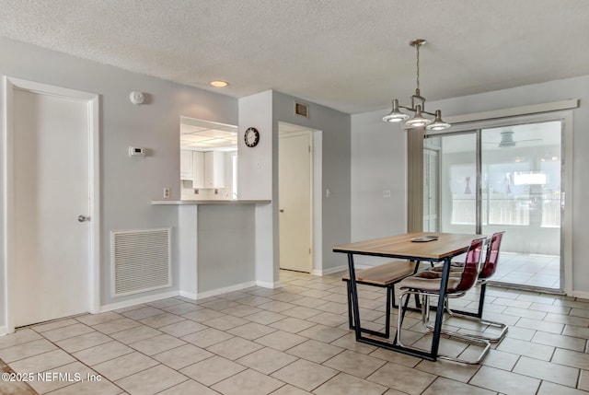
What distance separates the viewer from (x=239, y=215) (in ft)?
15.1

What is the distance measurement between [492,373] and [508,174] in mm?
3084

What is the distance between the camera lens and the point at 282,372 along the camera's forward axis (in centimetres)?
240

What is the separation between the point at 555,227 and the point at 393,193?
2.03 meters

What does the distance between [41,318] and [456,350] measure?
347cm

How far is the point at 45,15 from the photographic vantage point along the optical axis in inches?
107

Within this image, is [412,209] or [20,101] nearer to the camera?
[20,101]

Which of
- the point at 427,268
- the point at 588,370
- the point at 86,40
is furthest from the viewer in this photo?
the point at 427,268

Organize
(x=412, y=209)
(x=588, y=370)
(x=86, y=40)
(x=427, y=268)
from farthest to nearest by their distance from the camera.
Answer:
(x=412, y=209), (x=427, y=268), (x=86, y=40), (x=588, y=370)

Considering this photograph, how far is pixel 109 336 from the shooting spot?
9.95 ft

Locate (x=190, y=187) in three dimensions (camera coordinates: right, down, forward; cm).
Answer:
(-230, -23, 841)

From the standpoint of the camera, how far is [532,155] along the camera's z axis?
455cm

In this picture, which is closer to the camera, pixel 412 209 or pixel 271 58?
pixel 271 58

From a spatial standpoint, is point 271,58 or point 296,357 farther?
point 271,58

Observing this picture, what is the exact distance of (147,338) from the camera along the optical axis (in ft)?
9.80

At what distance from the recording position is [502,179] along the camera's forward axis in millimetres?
4766

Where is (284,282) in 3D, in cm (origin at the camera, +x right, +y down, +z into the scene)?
(-13, 112, 498)

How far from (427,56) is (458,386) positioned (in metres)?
2.79

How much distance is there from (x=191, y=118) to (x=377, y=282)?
2929 mm

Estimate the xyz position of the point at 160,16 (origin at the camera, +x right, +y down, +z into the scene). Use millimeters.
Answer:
(-971, -1314, 2740)

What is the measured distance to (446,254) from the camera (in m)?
2.52

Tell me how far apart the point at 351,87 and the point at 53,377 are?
3.94 metres

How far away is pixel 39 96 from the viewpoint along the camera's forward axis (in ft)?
10.9
